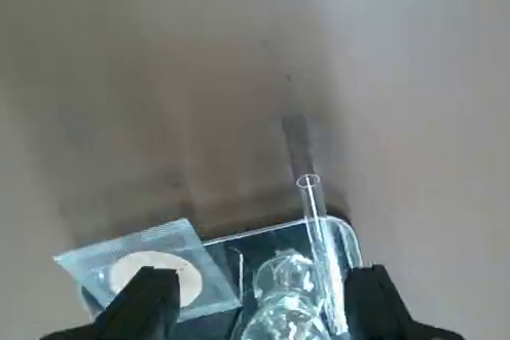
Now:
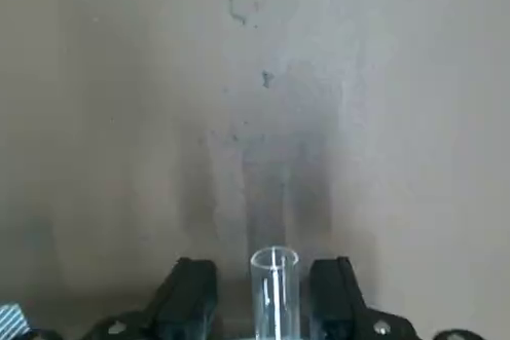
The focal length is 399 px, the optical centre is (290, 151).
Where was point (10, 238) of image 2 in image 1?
[164, 186]
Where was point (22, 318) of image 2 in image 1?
[189, 224]
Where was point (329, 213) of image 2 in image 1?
[335, 147]
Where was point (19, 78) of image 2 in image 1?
[145, 99]
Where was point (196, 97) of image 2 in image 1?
[248, 94]
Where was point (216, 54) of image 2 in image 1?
[255, 67]
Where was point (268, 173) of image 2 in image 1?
[297, 130]
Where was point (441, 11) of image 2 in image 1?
[389, 17]
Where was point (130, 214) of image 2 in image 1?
[224, 164]
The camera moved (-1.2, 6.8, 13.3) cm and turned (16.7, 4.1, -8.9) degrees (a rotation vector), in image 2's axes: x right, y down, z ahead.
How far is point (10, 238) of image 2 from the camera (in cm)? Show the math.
Same point in image 1: (164, 186)
Lens distortion: small
Without the rotation = (164, 186) rotated by (-16.7, -4.1, 8.9) degrees = (108, 287)
Parallax in x = 108 − 10 = 98 px
Pixels from centre = 108 − 290 = -182 px
Depth = (focal length × move right − pixels from centre × move ahead) / parallax = (399 × (-1.2) − (-182) × 13.3) / 98 = (-478.8 − (-2420.6)) / 98 = 1941.8 / 98 = 19.8 cm
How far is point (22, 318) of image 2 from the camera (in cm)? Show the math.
Same point in image 1: (189, 224)
Lens distortion: small
Without the rotation = (189, 224) rotated by (-16.7, -4.1, 8.9) degrees = (125, 336)
Parallax in x = 125 − 22 = 103 px
Pixels from centre = 125 − 290 = -165 px
Depth = (focal length × move right − pixels from centre × move ahead) / parallax = (399 × (-1.2) − (-165) × 13.3) / 103 = (-478.8 − (-2194.5)) / 103 = 1715.7 / 103 = 16.7 cm
